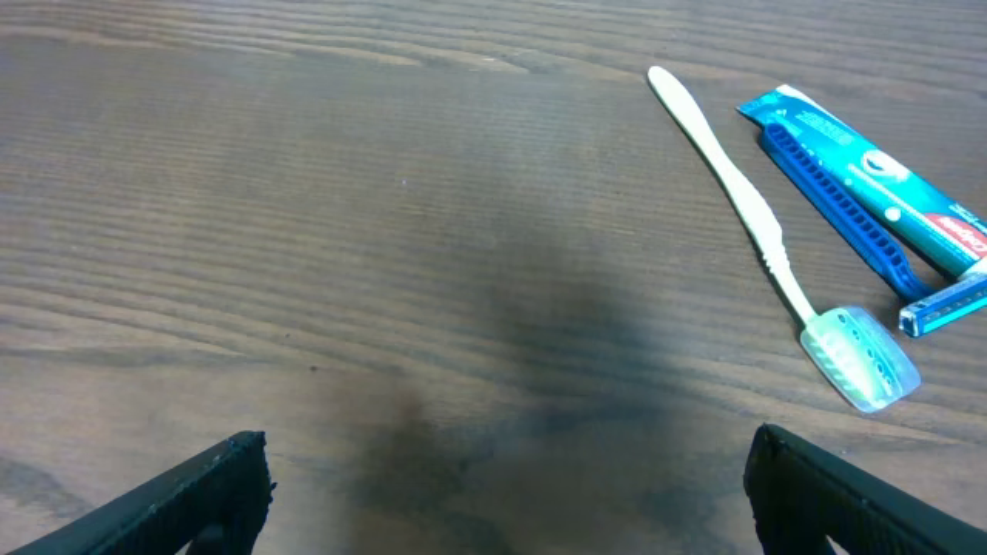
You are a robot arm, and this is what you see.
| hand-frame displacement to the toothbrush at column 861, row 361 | right by 0.131 m, down by 0.032 m, forward by 0.076 m |
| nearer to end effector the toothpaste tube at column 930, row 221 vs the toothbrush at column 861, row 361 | the toothbrush |
